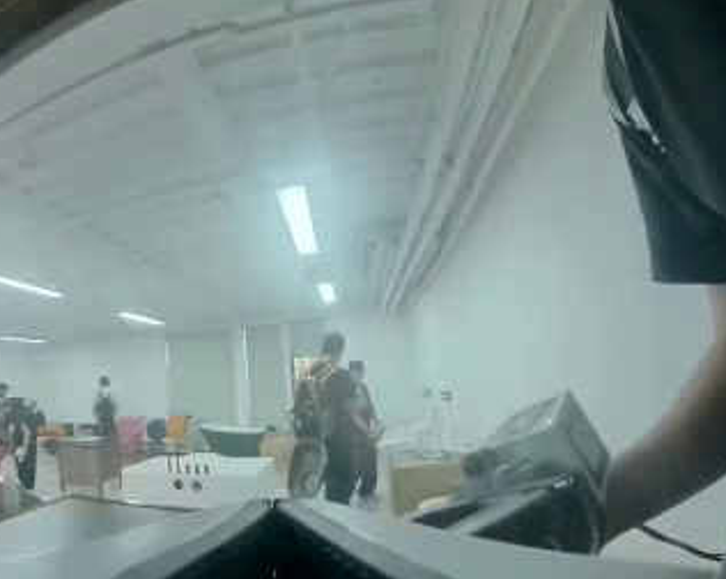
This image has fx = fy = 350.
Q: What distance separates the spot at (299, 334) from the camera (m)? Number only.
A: 5.175
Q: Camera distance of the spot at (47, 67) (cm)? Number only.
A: 89.9
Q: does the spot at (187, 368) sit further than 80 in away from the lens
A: yes
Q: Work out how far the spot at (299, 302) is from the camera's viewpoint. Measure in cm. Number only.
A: 499.5
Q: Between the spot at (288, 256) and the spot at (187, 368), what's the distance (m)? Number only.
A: 2.592
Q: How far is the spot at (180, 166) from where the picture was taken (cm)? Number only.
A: 211.3
